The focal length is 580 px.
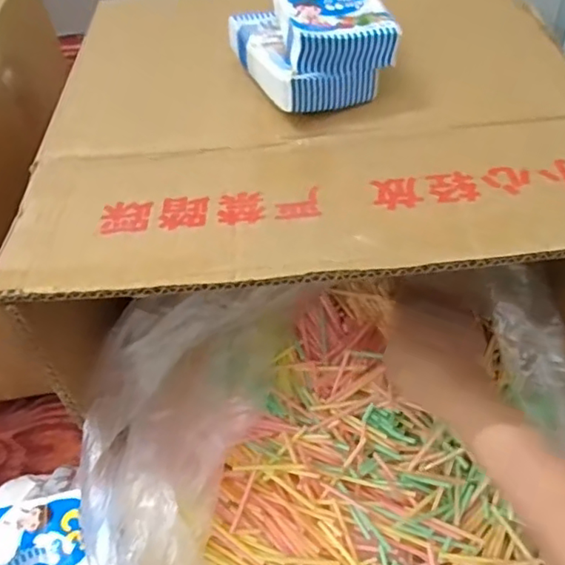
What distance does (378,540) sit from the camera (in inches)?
16.77

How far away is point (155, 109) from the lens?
44.2 centimetres

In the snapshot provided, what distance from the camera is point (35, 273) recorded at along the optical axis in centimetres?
31.4

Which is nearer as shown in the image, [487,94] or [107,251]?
[107,251]

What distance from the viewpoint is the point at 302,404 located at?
0.47 meters

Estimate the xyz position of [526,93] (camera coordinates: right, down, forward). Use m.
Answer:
(0.171, -0.132, 0.403)

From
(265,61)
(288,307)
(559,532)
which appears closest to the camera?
(559,532)

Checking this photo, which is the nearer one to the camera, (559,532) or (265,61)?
(559,532)

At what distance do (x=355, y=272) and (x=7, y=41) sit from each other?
1.541 ft

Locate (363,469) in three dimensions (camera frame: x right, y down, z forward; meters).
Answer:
(0.063, 0.146, 0.446)

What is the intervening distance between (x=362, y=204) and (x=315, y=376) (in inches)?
7.59

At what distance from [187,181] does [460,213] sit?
0.17 m

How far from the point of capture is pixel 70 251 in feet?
1.07

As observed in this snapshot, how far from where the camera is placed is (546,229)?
1.006 feet

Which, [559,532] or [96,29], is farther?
[96,29]

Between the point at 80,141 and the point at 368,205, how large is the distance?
8.20 inches

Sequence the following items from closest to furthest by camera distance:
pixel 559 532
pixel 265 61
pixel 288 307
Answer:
pixel 559 532 < pixel 265 61 < pixel 288 307

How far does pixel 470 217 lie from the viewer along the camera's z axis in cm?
32.1

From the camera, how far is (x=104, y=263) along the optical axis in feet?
1.04

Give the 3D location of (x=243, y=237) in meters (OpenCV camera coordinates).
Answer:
(-0.022, -0.025, 0.327)

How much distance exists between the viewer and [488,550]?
16.65 inches

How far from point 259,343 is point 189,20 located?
285 millimetres

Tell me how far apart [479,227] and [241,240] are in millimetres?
132
